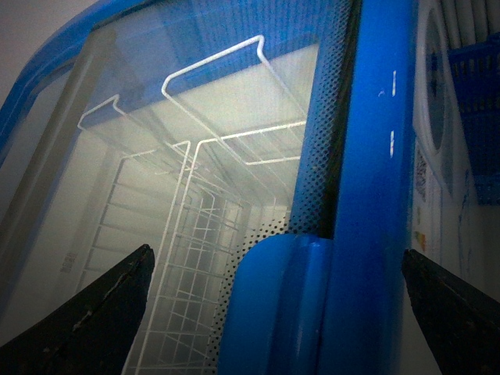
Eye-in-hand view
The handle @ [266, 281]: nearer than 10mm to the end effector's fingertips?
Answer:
no
